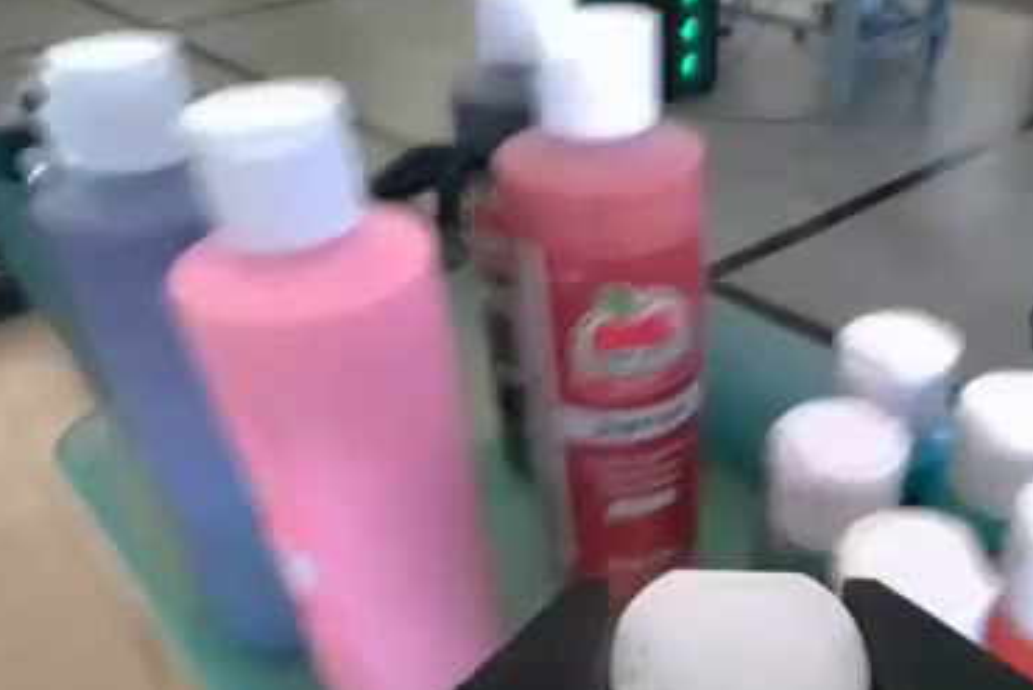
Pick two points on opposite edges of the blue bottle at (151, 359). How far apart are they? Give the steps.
Actual span ~ 14.8 cm
Endpoints: (87, 37), (199, 599)
Apparent span = sqrt((199 - 87)**2 + (599 - 37)**2) = 573 px
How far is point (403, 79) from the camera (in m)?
3.541
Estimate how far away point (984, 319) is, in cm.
204.6
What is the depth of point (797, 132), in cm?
301.5
